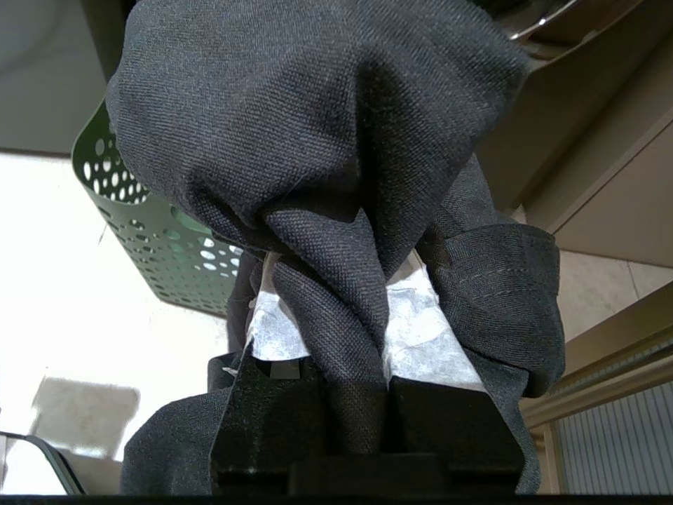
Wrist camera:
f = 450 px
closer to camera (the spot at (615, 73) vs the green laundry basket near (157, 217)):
The green laundry basket near (157, 217)
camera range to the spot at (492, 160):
74cm
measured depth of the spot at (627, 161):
70cm
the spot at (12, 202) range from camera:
75cm
